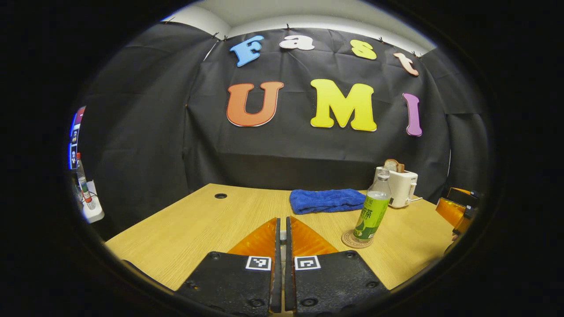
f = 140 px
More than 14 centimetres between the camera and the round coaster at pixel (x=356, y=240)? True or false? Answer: true
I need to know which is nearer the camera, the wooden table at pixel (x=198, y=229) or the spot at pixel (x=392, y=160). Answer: wooden table at pixel (x=198, y=229)
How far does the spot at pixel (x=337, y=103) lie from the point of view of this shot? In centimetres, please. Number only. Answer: 57.0
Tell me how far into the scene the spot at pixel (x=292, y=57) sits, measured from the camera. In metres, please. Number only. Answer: 0.582
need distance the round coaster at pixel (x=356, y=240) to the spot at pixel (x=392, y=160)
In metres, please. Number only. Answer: 0.408
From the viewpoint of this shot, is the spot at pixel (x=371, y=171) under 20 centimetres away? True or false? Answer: false
